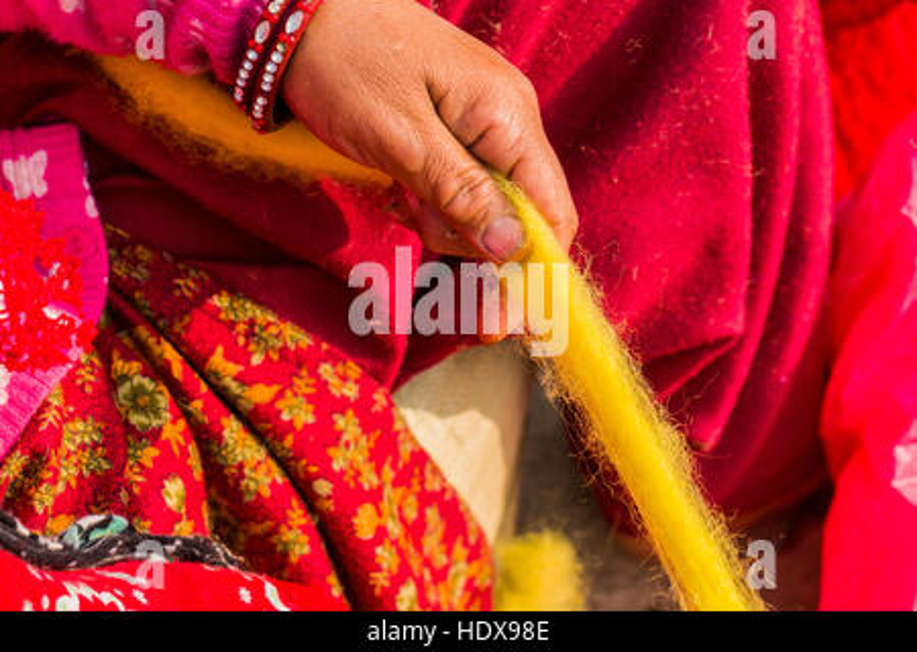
How far away from the viewer does the fluffy wool @ (x=538, y=573) sit? Answer in centimetres. Roughly is fine. Don't use digits.
Eighty-seven centimetres
How much is the distance from the yellow thread @ (x=575, y=369) to the fluffy wool @ (x=538, y=573)? Answer in centimetres. Roughly is fine. Don't use digits.
Twenty-six centimetres
What depth does the camera see the yellow thread @ (x=575, y=369) at? Answer in centimetres. Roughly is fine. Don't use digits.
Sixty-four centimetres
How far apart are the surface at (x=492, y=109) and the surface at (x=382, y=439) in real space, point to point? Answer in centimetres. Roughly is fine. Don't use digits.
Seventeen centimetres
The surface at (x=492, y=109) is less than 80 centimetres from camera, true? True or false?
True
Next, the distance between the surface at (x=779, y=412) and the surface at (x=869, y=343). Answer in centimetres. Roughly is fine. Don't use digits.
Seven centimetres
